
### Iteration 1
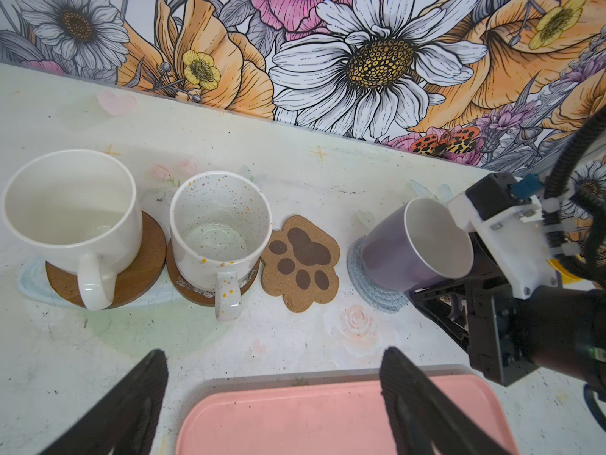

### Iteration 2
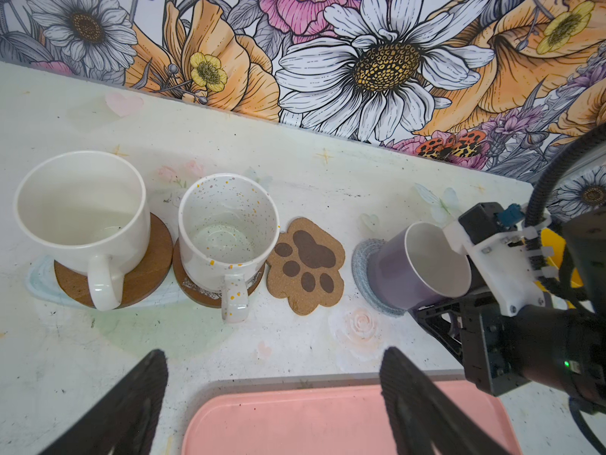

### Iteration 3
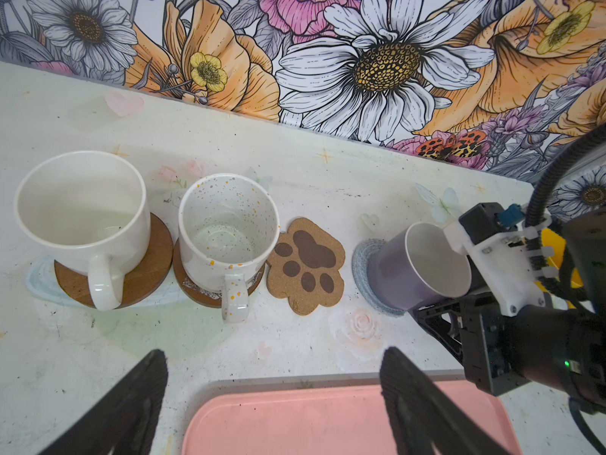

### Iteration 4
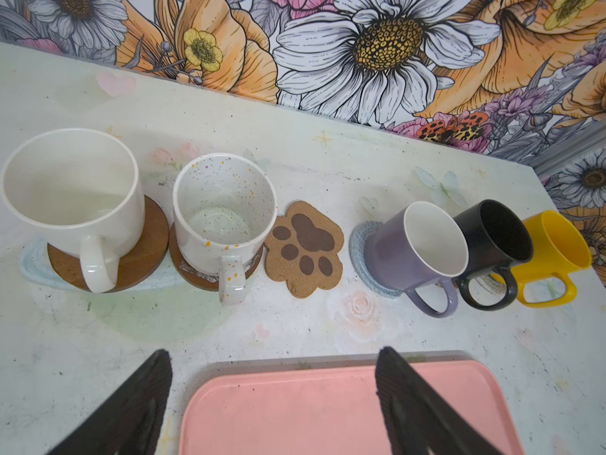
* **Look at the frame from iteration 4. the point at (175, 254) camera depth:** 10.5 inches
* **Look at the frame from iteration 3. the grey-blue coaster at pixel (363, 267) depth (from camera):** 14.7 inches
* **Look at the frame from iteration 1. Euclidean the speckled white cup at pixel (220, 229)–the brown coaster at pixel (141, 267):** 3.6 inches
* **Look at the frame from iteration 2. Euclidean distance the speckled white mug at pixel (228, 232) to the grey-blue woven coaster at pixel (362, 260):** 7.7 inches
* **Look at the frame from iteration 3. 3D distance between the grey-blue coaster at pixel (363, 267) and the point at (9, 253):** 15.9 inches
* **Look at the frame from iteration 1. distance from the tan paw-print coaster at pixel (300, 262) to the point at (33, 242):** 10.2 inches
